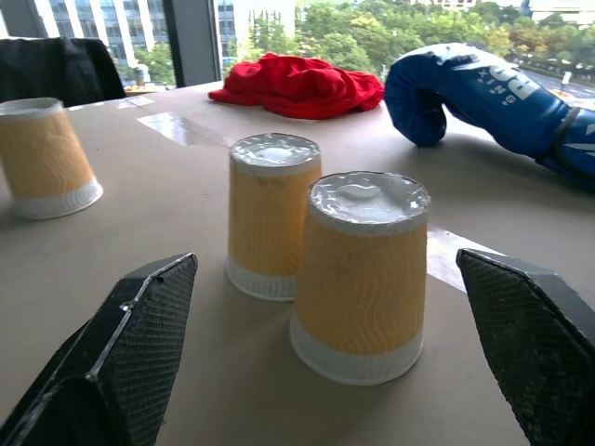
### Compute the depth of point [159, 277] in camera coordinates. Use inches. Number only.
3.1

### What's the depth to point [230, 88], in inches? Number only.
23.7

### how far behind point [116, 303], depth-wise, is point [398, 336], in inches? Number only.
3.7

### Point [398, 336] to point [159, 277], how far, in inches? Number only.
4.7

